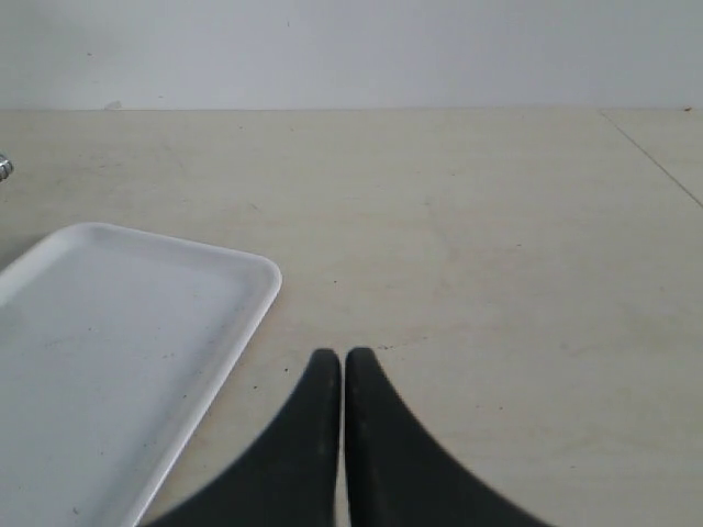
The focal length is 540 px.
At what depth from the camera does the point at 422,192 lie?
514 millimetres

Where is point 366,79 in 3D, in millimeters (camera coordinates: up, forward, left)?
(193, 650, -20)

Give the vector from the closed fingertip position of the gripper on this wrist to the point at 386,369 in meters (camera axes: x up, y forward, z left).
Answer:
(-0.049, 0.217, -0.023)

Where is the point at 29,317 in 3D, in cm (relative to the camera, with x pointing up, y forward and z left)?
(-5.2, 36.8, 21.5)

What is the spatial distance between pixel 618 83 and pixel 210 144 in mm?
494

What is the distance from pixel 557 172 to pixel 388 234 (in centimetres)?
20.9

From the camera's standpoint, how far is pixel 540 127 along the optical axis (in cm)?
63.8

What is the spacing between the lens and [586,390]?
32.8cm

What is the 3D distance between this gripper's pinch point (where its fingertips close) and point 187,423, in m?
0.209

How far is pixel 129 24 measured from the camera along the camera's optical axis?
602 mm

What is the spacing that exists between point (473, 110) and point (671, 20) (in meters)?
0.235

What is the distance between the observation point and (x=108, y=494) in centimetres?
26.9

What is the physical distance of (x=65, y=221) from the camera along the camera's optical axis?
0.466 meters

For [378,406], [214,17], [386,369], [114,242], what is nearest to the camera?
[378,406]

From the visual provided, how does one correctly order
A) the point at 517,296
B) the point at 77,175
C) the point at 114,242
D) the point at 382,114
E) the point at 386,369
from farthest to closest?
1. the point at 382,114
2. the point at 77,175
3. the point at 114,242
4. the point at 517,296
5. the point at 386,369

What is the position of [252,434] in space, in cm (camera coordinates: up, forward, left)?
(-10.7, 29.9, 5.4)

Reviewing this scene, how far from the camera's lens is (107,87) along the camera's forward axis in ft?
2.116

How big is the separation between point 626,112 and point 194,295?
0.576 metres

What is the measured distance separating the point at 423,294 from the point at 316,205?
146 millimetres

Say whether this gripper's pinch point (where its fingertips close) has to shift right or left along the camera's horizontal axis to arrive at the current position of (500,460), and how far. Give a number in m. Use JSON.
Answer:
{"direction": "right", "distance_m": 0.080}

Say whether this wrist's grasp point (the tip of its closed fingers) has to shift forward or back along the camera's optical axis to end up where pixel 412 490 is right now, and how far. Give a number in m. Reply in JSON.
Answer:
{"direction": "back", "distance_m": 0.054}

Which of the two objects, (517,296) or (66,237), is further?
(66,237)

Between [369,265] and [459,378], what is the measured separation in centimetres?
12.2

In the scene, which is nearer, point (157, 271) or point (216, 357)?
point (216, 357)

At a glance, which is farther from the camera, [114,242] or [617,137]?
[617,137]

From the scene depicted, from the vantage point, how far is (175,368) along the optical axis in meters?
0.335

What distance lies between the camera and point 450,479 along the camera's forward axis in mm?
70
